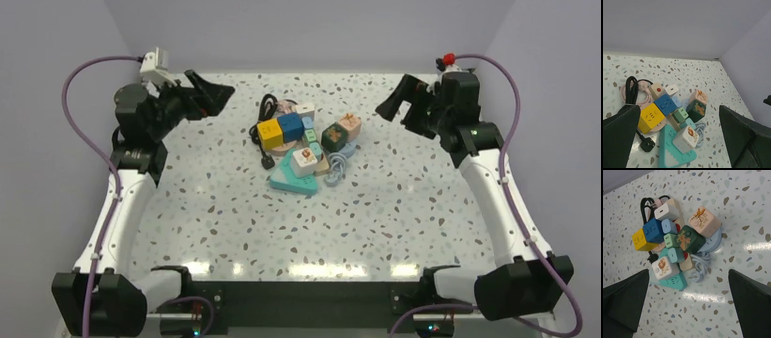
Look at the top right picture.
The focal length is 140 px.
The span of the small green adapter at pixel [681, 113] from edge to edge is 4.9 centimeters.
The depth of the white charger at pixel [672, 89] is 48.2 centimeters.
